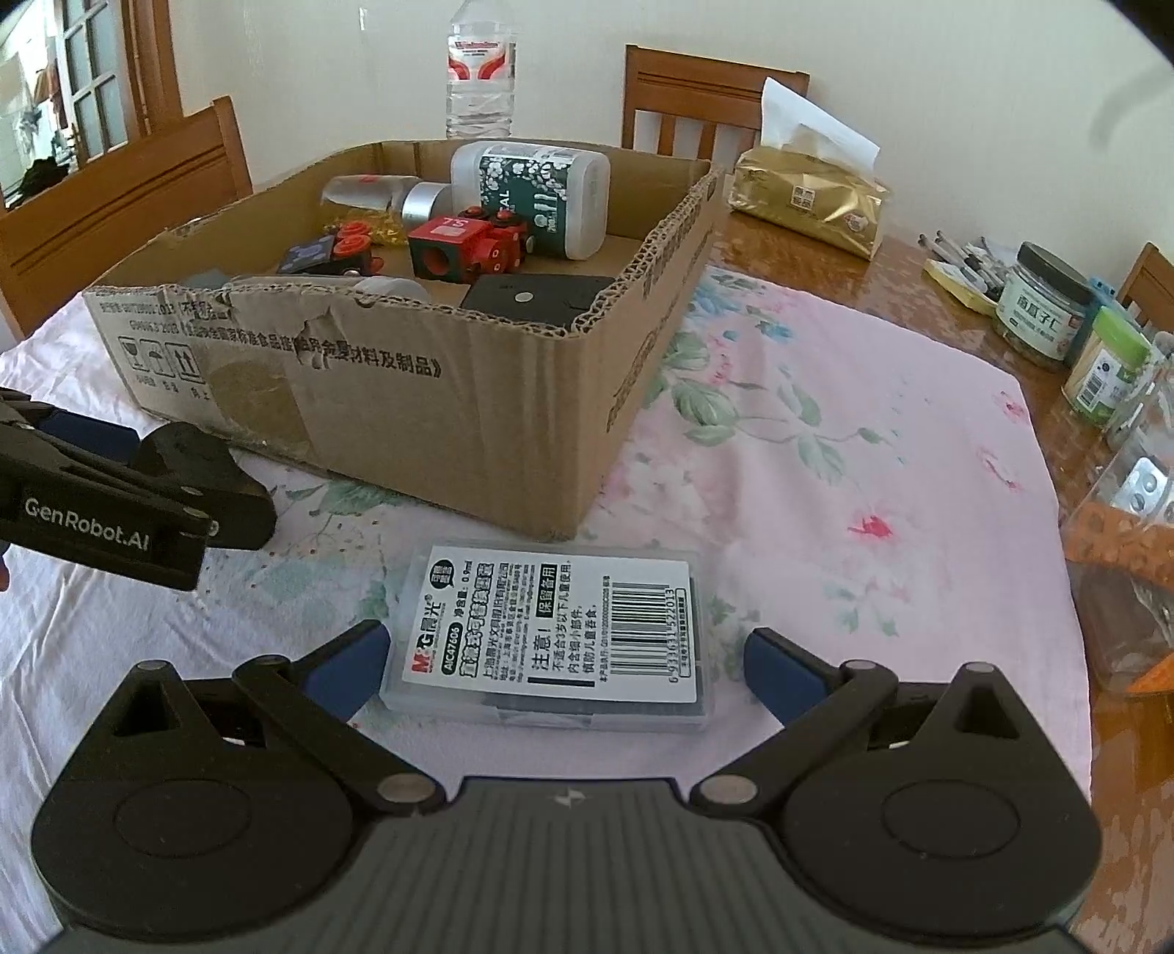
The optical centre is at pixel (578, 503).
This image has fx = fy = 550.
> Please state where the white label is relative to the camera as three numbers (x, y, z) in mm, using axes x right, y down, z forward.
(-4, 35, 145)
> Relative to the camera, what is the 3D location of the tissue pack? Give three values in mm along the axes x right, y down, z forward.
(196, -250, 367)
